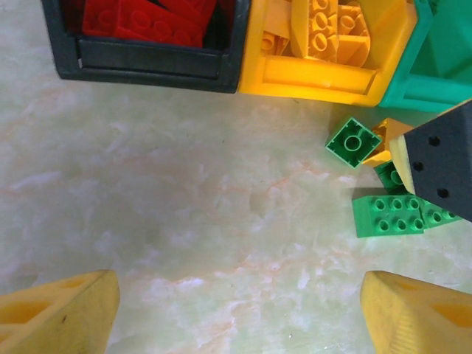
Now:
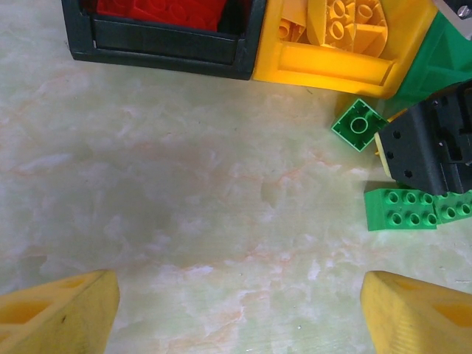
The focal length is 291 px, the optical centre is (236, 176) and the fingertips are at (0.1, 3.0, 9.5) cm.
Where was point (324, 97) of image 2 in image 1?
[310, 107]
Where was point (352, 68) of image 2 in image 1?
[336, 78]
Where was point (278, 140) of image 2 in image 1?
[266, 151]
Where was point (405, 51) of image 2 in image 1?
[388, 61]
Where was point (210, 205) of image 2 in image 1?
[199, 218]
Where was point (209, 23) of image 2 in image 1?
[194, 38]
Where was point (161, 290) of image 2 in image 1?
[153, 304]
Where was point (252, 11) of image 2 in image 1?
[235, 27]
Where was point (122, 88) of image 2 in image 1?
[109, 105]
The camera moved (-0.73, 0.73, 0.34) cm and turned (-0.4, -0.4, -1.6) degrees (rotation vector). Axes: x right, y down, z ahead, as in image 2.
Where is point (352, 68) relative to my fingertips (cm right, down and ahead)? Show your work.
Same point in image 1: (336, 78)
Lens distortion: small
Without the rotation = (336, 78) rotated by (0.4, 0.4, 1.6) degrees = (341, 78)
Disparity in x = 341 - 352 = -11 px
Pixels from centre = 341 - 236 = 105 px
Depth = (focal length * move right - pixels from centre * move ahead) / disparity = (291 * (-0.73) - 105 * 0.34) / (-11) = (-212.43 - 35.7) / (-11) = -248.13 / (-11) = 22.6 cm
Right of the camera ≈ 9.1 cm
Down from the camera ≈ -8.5 cm
Offset = (right, down, depth) - fingertips = (9.1, -8.5, 22.6) - (0.1, 3.0, 9.5) = (9.0, -11.5, 13.1) cm
Is that point where the fingertips would close? no
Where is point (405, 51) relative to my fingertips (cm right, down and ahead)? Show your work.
Same point in image 1: (388, 61)
Lens distortion: small
Without the rotation = (388, 61) rotated by (0.4, 0.4, 1.6) degrees = (394, 63)
Disparity in y = 63 - 51 = 12 px
Pixels from centre = 63 - 176 = -113 px
Depth = (focal length * move down - pixels from centre * move ahead) / disparity = (291 * 0.73 - (-113) * 0.34) / 12 = (212.43 - (-38.42)) / 12 = 250.85 / 12 = 20.9 cm
Right of the camera ≈ 12.4 cm
Down from the camera ≈ -9.0 cm
Offset = (right, down, depth) - fingertips = (12.4, -9.0, 20.9) - (0.1, 3.0, 9.5) = (12.3, -12.0, 11.4) cm
Is that point where the fingertips would close? no
